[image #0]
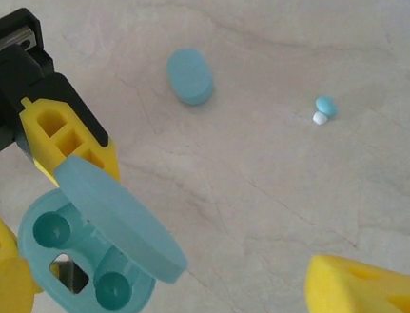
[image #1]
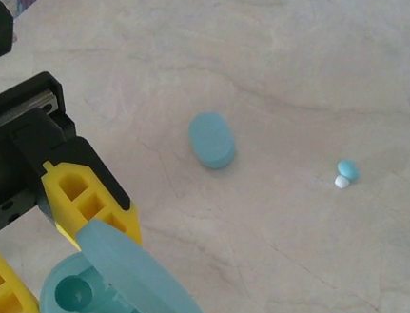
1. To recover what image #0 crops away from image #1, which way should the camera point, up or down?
up
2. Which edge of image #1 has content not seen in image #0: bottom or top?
top
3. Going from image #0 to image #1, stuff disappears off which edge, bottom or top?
bottom
